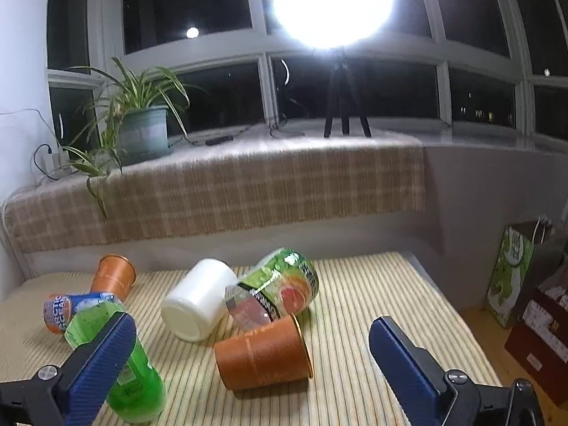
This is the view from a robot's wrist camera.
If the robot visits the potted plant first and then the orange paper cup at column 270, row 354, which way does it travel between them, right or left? right
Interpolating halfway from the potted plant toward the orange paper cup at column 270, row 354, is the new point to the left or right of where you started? right
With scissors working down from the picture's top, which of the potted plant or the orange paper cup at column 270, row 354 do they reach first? the potted plant
